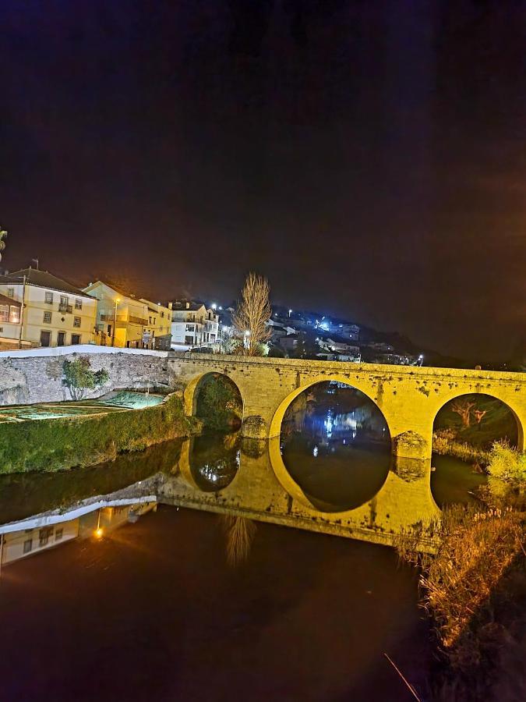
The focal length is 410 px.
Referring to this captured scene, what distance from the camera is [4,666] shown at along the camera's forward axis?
25.9 feet

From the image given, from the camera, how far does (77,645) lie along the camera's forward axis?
8625 mm

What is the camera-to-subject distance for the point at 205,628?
31.0 feet

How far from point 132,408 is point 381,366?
651 inches

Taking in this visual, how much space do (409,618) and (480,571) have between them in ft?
7.38

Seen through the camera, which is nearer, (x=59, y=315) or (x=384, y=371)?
(x=384, y=371)

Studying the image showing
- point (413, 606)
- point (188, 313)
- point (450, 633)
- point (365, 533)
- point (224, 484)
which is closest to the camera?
point (450, 633)

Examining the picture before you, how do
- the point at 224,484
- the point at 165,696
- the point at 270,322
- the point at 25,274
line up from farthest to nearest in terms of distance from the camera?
1. the point at 270,322
2. the point at 25,274
3. the point at 224,484
4. the point at 165,696

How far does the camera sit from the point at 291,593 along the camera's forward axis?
1115 centimetres

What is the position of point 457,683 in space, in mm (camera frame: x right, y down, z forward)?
(3627, 6213, 7664)

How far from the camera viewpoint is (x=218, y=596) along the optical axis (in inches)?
427

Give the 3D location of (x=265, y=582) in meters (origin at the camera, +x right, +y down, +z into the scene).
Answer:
(0.07, 6.64, 11.77)

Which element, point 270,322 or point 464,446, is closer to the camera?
point 464,446

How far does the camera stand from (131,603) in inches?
403

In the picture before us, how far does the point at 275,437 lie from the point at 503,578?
72.8 ft

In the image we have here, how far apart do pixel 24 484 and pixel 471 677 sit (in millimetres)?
16678

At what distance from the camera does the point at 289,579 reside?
12.0 metres

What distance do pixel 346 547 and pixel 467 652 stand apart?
6.48m

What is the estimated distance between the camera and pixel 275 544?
47.6 ft

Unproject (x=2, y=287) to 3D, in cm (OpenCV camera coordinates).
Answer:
(-2022, -493, 3184)

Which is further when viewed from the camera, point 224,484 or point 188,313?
point 188,313

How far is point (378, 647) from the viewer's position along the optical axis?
9.06m

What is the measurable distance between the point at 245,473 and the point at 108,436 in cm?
779
